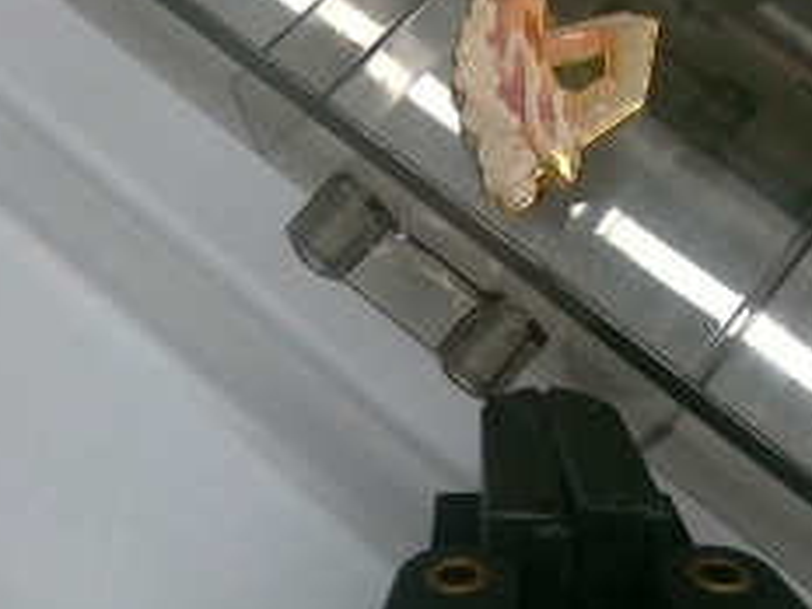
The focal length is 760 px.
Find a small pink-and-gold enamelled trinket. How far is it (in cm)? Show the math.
Pixel: (530, 120)
Opposite edges: (457, 76), (614, 125)
Size in the image = sqrt((614 - 457)**2 + (125 - 76)**2) = 164 px
True size ~ 2.5 cm
Depth = focal length * true size / size in the image = 760 * 2.5 / 164 = 11.6 cm
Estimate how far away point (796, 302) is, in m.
0.150
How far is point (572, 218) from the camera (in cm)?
15.1
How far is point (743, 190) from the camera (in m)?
0.157
